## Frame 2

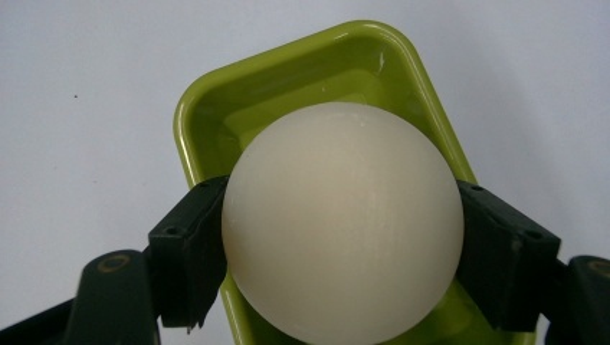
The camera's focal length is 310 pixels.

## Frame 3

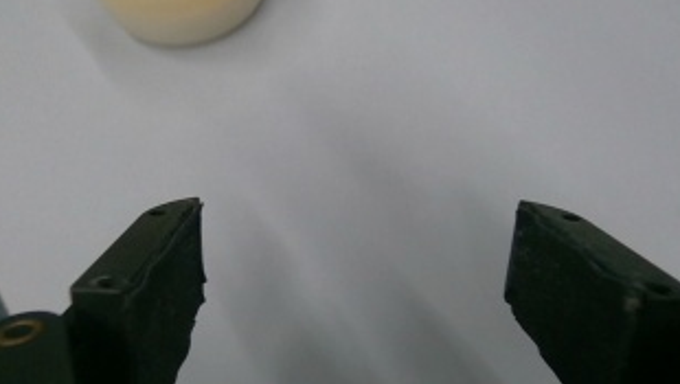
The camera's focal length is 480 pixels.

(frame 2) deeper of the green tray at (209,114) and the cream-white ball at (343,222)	the green tray
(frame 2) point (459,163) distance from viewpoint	10.3 cm
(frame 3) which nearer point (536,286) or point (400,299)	point (536,286)
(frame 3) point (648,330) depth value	6.7 cm
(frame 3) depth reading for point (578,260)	7.8 cm
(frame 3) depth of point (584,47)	16.7 cm
